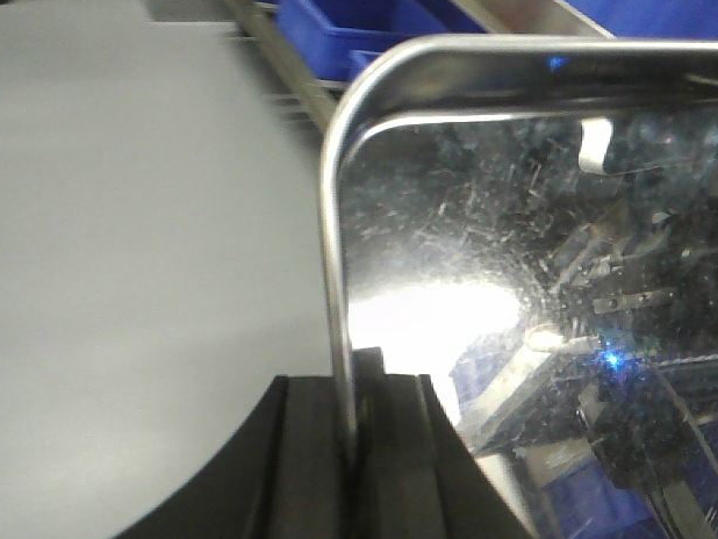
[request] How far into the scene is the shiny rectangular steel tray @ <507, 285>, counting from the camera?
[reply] approx. 187 mm
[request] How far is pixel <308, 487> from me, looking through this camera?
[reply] approx. 90 mm
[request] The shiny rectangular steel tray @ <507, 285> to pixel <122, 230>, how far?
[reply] approx. 1528 mm
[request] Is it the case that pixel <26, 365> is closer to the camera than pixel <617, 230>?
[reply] no
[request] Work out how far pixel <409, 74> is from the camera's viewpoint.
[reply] approx. 163 mm
